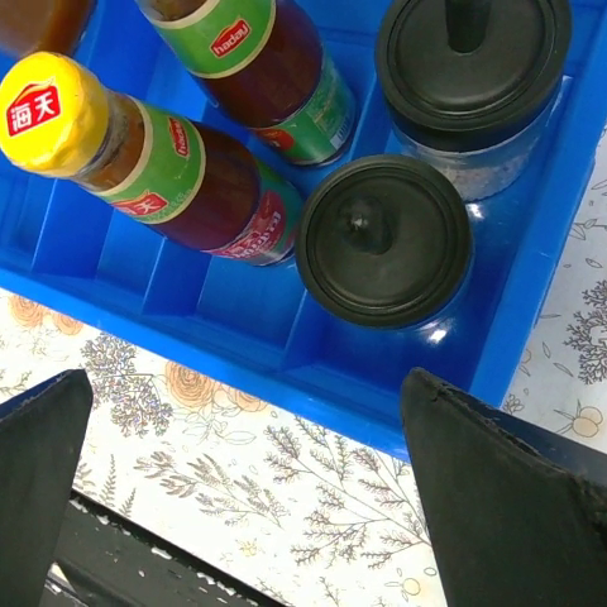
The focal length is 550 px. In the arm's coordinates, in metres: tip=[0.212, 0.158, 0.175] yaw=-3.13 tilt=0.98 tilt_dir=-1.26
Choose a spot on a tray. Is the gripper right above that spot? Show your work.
Tray: at (226, 315)
Spot straight below the gripper: (369, 353)
Offset right in the picture ≈ -0.085 m
Offset up in the picture ≈ 0.023 m
Picture right, in the arm's axes = (cos(yaw), sin(yaw)) = (cos(-3.13), sin(-3.13)) = (-1.000, -0.012)
Picture up, in the arm's axes = (-sin(yaw), cos(yaw)) = (0.012, -1.000)
Move = offset right × picture right + offset up × picture up = -0.085 × (-1.000, -0.012) + 0.023 × (0.012, -1.000) = (0.085, -0.022) m
Target = tip + move = (0.212, 0.158) + (0.085, -0.022) = (0.297, 0.136) m
Length of the move = √(0.085² + (-0.022)²) = 0.088 m
Lined up (within 0.02 m)? 0.088 ≥ 0.02, so no
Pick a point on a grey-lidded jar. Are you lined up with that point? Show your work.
Grey-lidded jar: at (473, 95)
Spot straight below the gripper: (369, 353)
Offset right in the picture ≈ 0.059 m
Offset up in the picture ≈ 0.089 m
Picture right, in the arm's axes = (cos(yaw), sin(yaw)) = (cos(-3.13), sin(-3.13)) = (-1.000, -0.012)
Picture up, in the arm's axes = (-sin(yaw), cos(yaw)) = (0.012, -1.000)
Move = offset right × picture right + offset up × picture up = 0.059 × (-1.000, -0.012) + 0.089 × (0.012, -1.000) = (-0.058, -0.090) m
Target = tip + move = (0.212, 0.158) + (-0.058, -0.090) = (0.154, 0.068) m
Length of the move = √((-0.058)² + (-0.090)²) = 0.107 m
Lined up (within 0.02 m)? 0.107 ≥ 0.02, so no
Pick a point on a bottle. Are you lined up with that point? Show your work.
Bottle: at (175, 173)
Spot straight below the gripper: (369, 353)
Offset right in the picture ≈ -0.034 m
Offset up in the picture ≈ 0.065 m
Picture right, in the arm's axes = (cos(yaw), sin(yaw)) = (cos(-3.13), sin(-3.13)) = (-1.000, -0.012)
Picture up, in the arm's axes = (-sin(yaw), cos(yaw)) = (0.012, -1.000)
Move = offset right × picture right + offset up × picture up = -0.034 × (-1.000, -0.012) + 0.065 × (0.012, -1.000) = (0.035, -0.065) m
Target = tip + move = (0.212, 0.158) + (0.035, -0.065) = (0.247, 0.093) m
Length of the move = √(0.035² + (-0.065)²) = 0.074 m
Lined up (within 0.02 m)? 0.074 ≥ 0.02, so no
